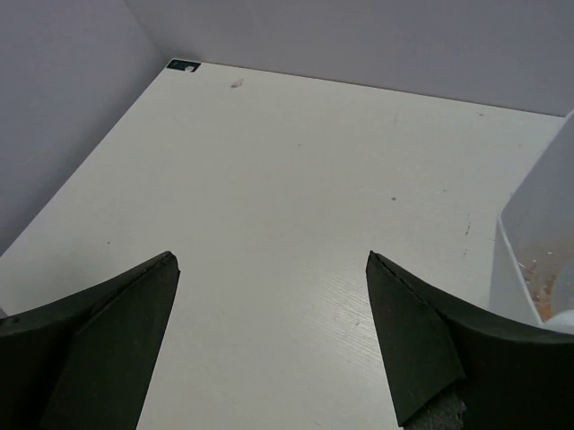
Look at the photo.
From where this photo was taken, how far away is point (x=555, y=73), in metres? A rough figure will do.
0.47 m

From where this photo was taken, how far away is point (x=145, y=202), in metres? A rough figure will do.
0.70 m

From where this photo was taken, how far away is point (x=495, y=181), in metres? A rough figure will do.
0.50 m

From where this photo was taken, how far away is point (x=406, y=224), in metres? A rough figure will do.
0.51 m

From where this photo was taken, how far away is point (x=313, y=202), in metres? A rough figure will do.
0.57 m

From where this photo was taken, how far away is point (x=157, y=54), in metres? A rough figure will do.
0.94 m

